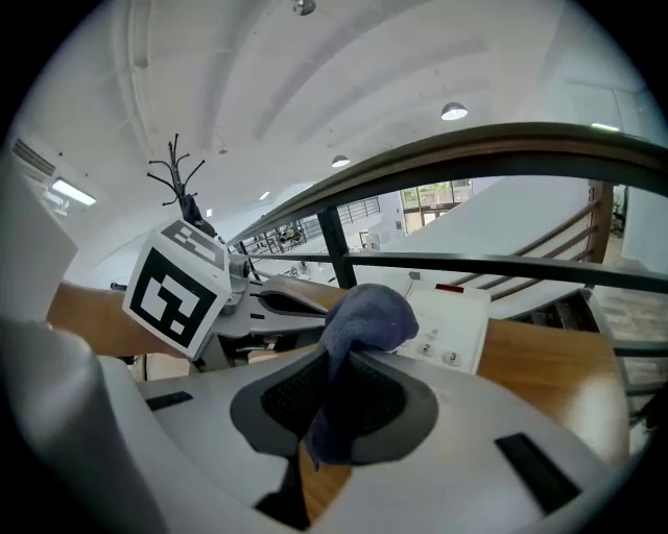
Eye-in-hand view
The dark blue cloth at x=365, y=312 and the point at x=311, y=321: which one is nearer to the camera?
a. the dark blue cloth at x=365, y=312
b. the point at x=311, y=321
a. the dark blue cloth at x=365, y=312

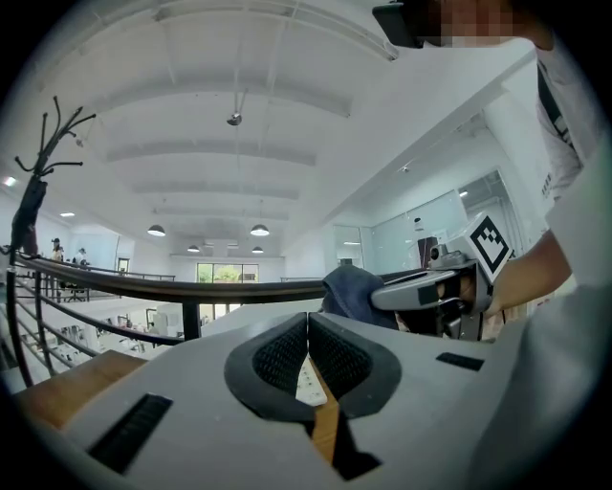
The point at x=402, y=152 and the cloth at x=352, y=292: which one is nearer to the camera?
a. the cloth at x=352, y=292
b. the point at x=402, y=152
a. the cloth at x=352, y=292

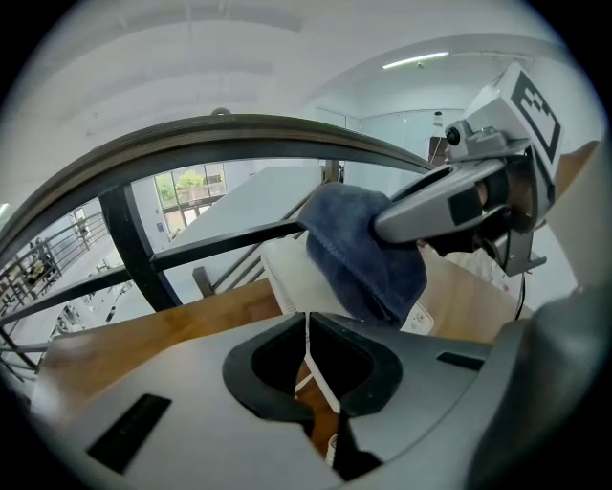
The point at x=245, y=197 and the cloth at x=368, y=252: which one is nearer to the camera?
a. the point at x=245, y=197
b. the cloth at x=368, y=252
b. the cloth at x=368, y=252

